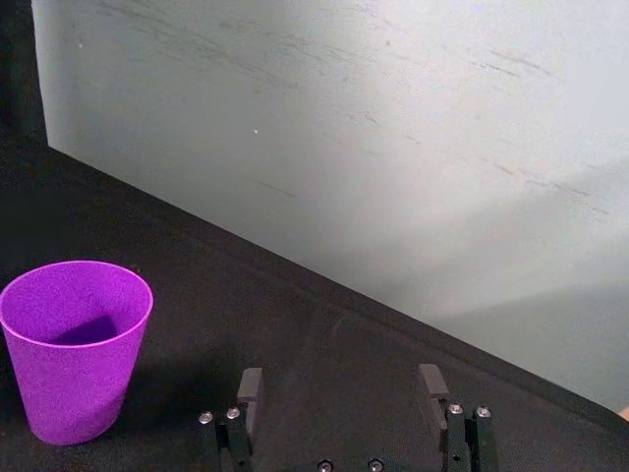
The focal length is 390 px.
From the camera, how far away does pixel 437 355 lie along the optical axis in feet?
1.206

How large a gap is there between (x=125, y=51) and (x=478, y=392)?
0.811 metres

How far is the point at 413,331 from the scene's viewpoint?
1.270 ft

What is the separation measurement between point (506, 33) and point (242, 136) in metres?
0.454

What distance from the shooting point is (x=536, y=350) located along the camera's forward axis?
69.4cm

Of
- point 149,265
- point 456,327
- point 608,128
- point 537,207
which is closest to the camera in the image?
point 149,265

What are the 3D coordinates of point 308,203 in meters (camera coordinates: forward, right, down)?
(0.727, -0.011, -0.063)

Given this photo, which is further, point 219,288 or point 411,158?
point 411,158

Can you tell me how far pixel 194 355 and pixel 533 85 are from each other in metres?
0.571

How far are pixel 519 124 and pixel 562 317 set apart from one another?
1.110 feet

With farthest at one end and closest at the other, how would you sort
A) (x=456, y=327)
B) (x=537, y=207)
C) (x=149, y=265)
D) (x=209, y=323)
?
1. (x=456, y=327)
2. (x=537, y=207)
3. (x=149, y=265)
4. (x=209, y=323)

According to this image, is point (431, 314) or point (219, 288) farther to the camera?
point (431, 314)

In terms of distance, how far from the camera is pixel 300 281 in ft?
1.313

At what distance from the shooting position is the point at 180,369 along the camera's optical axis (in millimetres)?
274

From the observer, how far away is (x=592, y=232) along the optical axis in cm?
59.5

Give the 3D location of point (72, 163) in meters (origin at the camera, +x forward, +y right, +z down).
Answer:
(0.468, -0.294, -0.089)

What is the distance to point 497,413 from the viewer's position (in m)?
0.330

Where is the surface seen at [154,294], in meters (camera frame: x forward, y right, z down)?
(0.327, -0.135, 0.049)

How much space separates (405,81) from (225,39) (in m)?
0.319

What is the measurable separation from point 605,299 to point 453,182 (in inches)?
12.28

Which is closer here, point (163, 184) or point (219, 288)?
point (219, 288)

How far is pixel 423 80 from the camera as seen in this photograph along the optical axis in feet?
1.946

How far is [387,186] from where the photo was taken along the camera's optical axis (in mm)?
669
